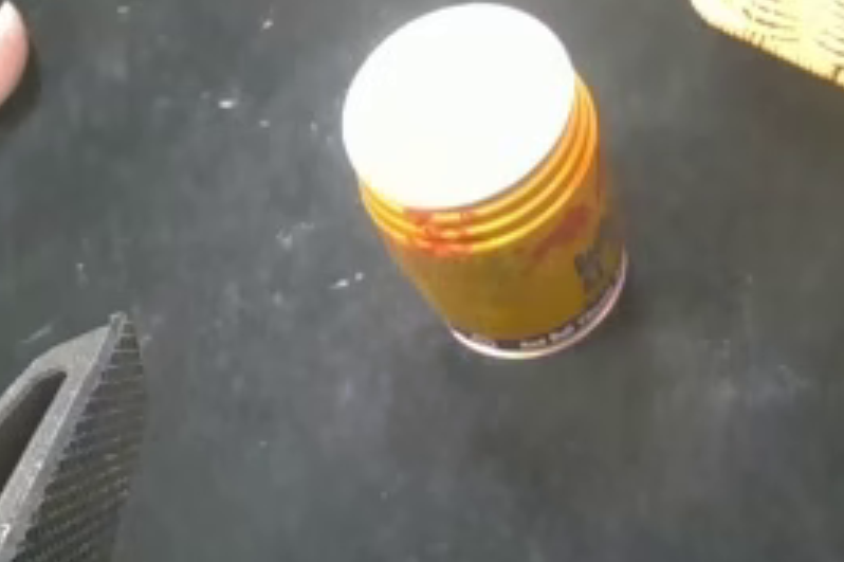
required jaw opening for the can:
6.0 cm
real length of the can:
10.4 cm
